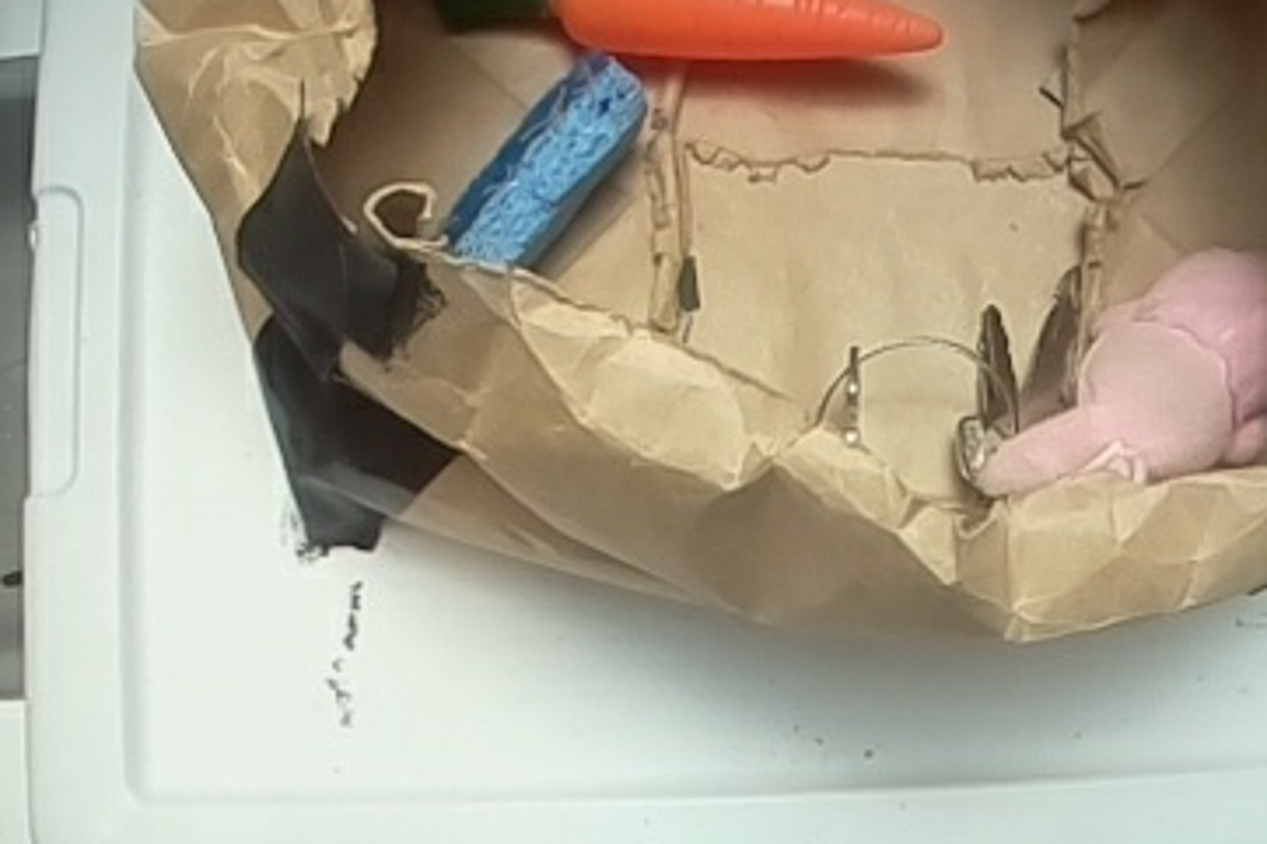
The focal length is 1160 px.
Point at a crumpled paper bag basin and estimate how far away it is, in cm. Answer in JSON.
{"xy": [677, 474], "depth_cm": 18.0}
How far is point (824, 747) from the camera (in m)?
0.279
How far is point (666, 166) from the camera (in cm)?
29.3
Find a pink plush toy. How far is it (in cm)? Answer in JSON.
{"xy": [1188, 369], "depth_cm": 25.3}
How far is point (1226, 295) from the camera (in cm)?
26.1
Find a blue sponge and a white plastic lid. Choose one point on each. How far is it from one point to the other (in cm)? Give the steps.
Blue sponge: pixel (551, 162), depth ≈ 27.6 cm
White plastic lid: pixel (855, 751), depth ≈ 27.9 cm
Offset in the image plane ≈ 15.9 cm
Depth offset = 27.9 - 27.6 = 0.3 cm
Straight-line distance = sqrt(offset in the image plane^2 + depth offset^2) = sqrt(15.9^2 + 0.3^2) = 15.9 cm
